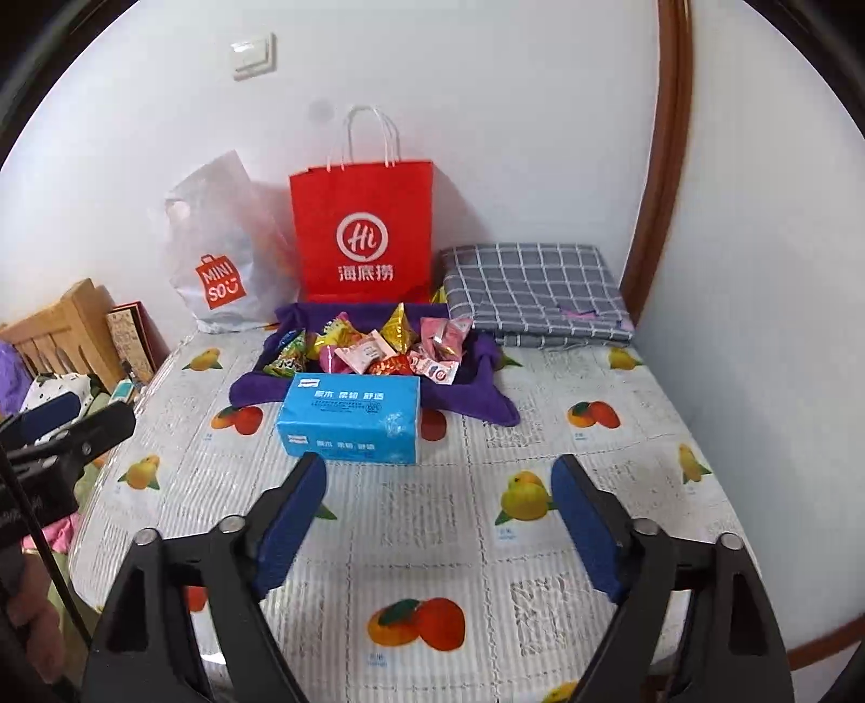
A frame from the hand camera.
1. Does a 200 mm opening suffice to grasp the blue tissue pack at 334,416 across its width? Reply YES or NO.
YES
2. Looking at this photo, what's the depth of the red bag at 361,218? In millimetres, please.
479
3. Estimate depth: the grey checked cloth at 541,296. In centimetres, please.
57.6
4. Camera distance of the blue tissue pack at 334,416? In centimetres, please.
33.5
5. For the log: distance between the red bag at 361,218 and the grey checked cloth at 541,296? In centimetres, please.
34.0
